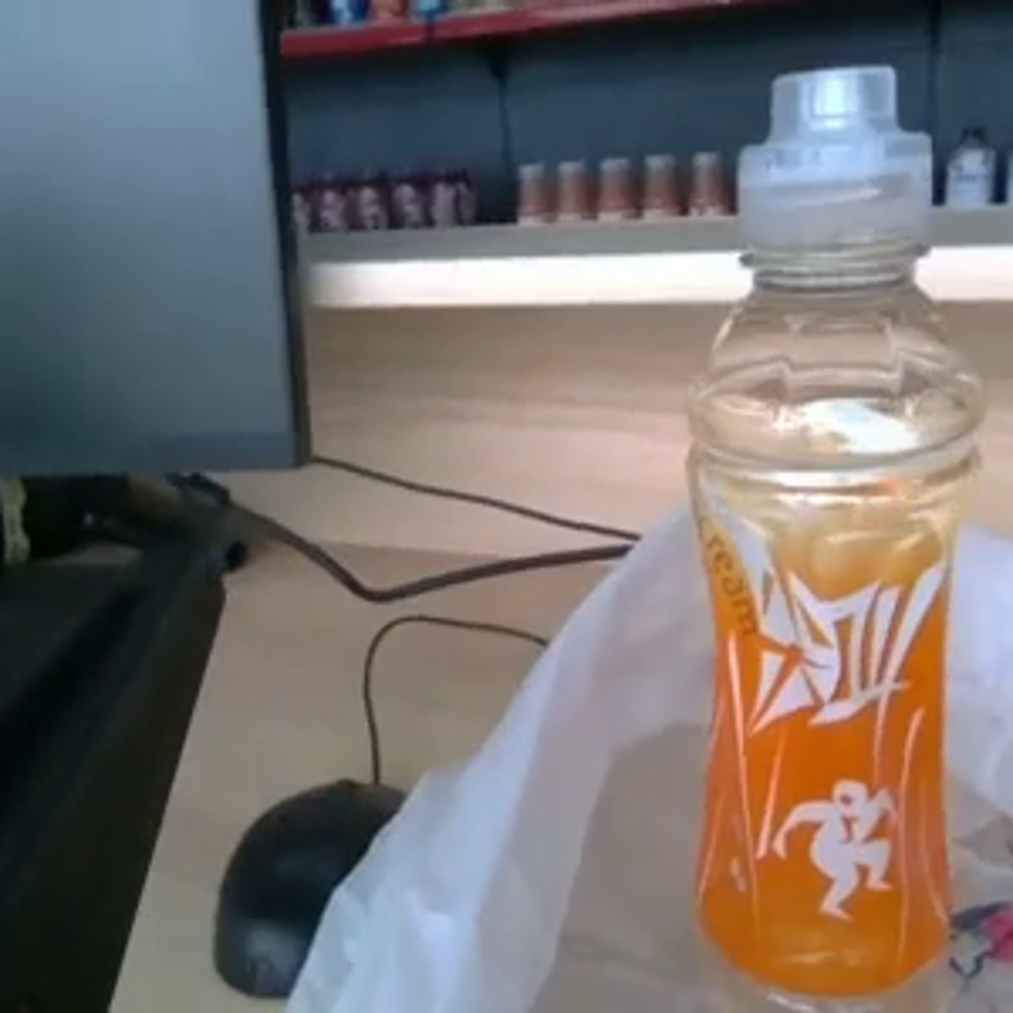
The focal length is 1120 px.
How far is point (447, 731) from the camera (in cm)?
44.8
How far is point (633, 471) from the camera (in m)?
0.564
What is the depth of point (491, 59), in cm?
184.0
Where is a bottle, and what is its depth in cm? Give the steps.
Position in the image: (832, 417)
Edge pixels: (700, 547), (953, 547)
Apparent size = 953 - 700 = 253 px
True size ≈ 5.4 cm
Distance = focal length * true size / apparent size = 1120 * 5.4 / 253 = 23.9 cm
